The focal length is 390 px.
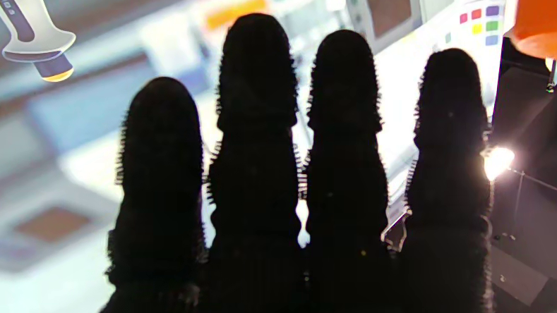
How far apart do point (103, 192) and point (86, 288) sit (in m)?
0.16

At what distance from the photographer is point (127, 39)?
57.2 cm

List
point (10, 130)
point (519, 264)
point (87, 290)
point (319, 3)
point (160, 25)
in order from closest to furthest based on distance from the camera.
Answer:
point (10, 130)
point (160, 25)
point (87, 290)
point (319, 3)
point (519, 264)

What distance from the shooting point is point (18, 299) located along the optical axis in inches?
24.12

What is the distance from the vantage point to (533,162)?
3.10m

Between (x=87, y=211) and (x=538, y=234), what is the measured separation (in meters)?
3.37

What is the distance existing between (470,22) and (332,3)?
0.67 meters

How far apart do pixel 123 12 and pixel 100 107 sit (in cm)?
13.8

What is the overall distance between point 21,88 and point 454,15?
1129 mm

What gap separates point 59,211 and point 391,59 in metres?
0.77

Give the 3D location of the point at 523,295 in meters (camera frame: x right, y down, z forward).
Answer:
(1.942, 1.111, 2.890)

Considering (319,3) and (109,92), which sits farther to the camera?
(319,3)

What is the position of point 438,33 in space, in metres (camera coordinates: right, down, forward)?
(0.486, -0.373, 1.093)

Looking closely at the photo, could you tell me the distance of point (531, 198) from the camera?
303.6cm

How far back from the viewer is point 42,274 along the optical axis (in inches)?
24.40

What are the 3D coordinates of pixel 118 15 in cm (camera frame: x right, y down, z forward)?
(-21.8, -19.7, 55.4)

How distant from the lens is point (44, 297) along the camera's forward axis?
630 mm

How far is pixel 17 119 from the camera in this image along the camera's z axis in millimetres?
538

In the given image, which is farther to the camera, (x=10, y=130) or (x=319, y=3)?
(x=319, y=3)

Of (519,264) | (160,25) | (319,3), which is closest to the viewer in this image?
(160,25)

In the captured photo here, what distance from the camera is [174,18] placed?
1.952 ft

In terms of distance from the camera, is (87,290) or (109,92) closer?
(109,92)

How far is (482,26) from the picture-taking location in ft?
3.92
